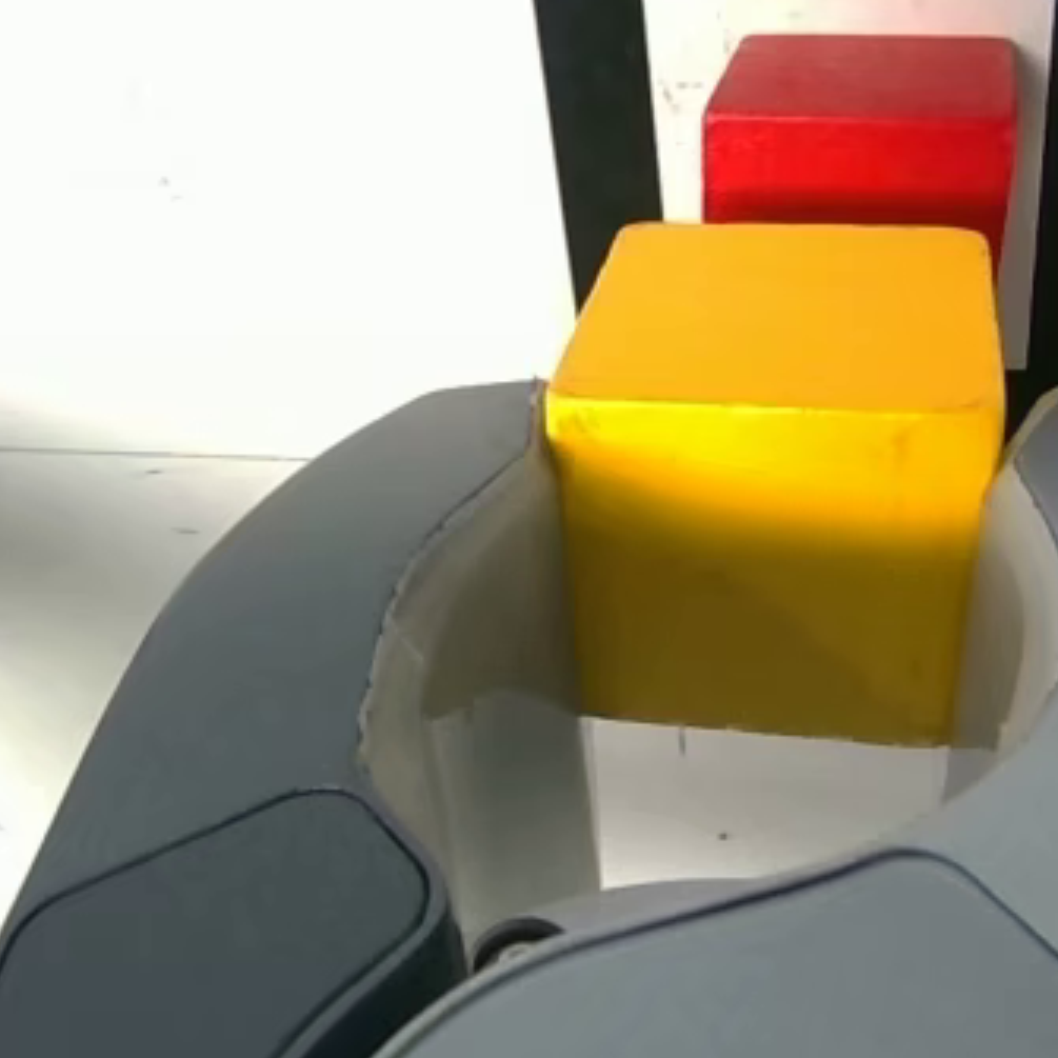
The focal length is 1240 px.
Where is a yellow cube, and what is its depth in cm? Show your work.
Pixel: (781, 478)
Edge pixels: (560, 484), (993, 484)
Size in the image = 993 − 560 = 433 px
Actual size ≈ 3.6 cm
Depth = focal length × actual size ÷ size in the image = 1240 × 3.6 ÷ 433 = 10.3 cm
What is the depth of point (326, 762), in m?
0.077
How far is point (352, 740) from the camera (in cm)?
7.9
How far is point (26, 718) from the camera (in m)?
0.343
